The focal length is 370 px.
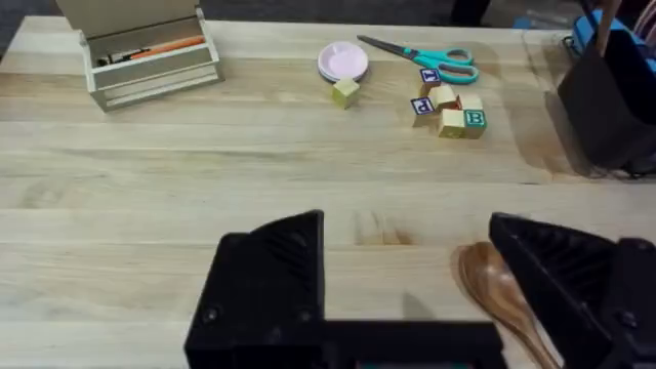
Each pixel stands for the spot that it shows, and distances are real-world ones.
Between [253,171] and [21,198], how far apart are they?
0.242 m

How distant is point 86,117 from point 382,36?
19.65 inches

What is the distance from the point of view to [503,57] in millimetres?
648

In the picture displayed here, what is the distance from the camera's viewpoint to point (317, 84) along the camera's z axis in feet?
1.899

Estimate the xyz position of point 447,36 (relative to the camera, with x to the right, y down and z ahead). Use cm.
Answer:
(22.8, -28.3, 69.7)

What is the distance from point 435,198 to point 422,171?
0.044 meters

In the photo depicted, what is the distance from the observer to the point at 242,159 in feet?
1.456

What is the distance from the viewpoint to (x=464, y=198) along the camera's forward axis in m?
0.398

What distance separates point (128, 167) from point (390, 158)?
306mm

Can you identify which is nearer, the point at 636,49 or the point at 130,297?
the point at 130,297

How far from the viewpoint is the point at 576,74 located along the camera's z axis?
0.486 metres

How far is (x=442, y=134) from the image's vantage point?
18.62 inches

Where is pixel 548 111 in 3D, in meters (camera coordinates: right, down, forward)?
(0.319, -0.110, 0.532)

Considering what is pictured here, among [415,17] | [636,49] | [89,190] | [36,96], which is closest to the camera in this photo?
[89,190]

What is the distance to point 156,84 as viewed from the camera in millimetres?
529

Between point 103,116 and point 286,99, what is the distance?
25.1cm

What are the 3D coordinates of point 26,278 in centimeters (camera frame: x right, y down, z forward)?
(-25.6, 7.7, 31.9)

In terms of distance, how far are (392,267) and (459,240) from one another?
7.5 cm

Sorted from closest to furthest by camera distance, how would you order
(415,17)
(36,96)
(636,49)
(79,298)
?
(79,298) < (636,49) < (36,96) < (415,17)

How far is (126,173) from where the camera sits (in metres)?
0.423

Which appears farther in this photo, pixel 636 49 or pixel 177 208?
pixel 636 49

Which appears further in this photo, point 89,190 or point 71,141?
point 71,141

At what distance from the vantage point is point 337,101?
21.14 inches
